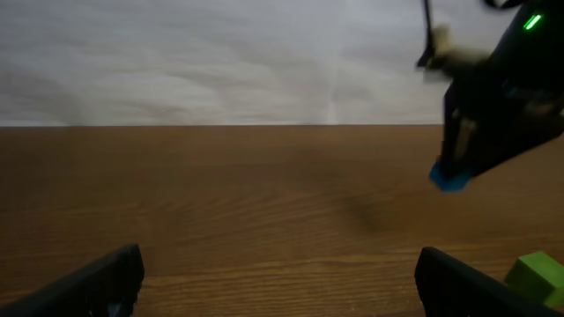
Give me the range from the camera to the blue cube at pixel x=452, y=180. 27 cm
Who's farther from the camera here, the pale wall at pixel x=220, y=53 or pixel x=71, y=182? the pale wall at pixel x=220, y=53
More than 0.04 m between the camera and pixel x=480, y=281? yes
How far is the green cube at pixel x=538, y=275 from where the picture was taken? 21 cm
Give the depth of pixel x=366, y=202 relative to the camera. 42 cm
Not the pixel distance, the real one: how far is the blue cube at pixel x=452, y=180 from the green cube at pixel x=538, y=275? 9 cm
